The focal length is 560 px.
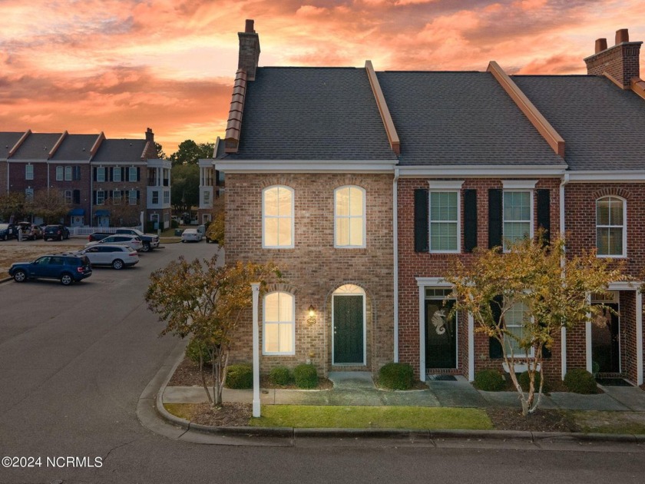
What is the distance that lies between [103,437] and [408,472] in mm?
6805

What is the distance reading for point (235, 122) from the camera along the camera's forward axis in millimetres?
18266

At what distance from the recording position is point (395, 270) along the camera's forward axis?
57.2ft

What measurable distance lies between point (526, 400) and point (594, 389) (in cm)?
301

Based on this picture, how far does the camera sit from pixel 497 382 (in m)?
16.4

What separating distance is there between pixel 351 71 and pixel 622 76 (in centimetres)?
1116

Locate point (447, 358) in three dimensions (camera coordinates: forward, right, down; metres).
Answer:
(18.03, 4.04, 3.77)

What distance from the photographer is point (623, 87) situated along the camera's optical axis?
22.8 meters

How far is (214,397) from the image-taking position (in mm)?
14461

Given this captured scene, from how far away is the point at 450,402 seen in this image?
1530 cm

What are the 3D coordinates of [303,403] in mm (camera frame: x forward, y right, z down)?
(15000, -507, 4356)

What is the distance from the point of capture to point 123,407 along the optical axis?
1445 cm

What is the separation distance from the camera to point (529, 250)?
1415 centimetres

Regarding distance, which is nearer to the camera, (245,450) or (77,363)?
(245,450)

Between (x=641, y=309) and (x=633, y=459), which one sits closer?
(x=633, y=459)

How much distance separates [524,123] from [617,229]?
4954mm

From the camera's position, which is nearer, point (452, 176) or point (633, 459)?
point (633, 459)

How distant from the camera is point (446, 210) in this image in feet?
58.2

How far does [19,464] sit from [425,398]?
10037mm

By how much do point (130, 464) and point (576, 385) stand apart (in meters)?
12.4

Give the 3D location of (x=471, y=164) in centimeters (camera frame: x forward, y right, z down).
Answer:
(1744, 465, -242)
